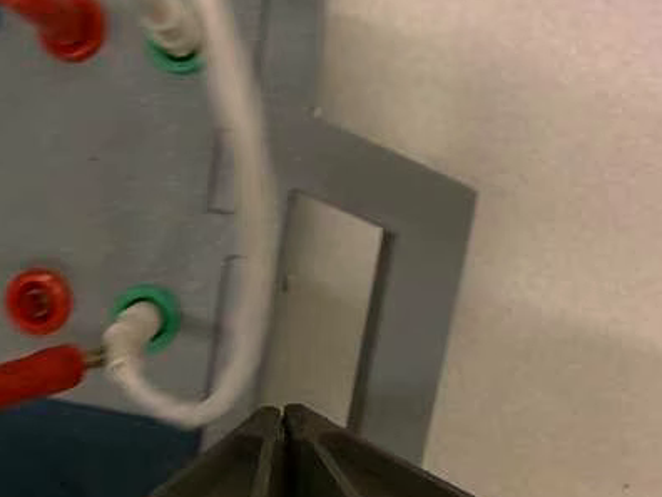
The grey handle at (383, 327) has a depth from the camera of 14.7 cm.
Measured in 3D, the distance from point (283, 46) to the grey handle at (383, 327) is 5.9 cm.
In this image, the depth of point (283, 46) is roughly 14.1 cm.
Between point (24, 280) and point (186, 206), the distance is 3.8 cm.
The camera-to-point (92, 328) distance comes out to 14.5 cm.
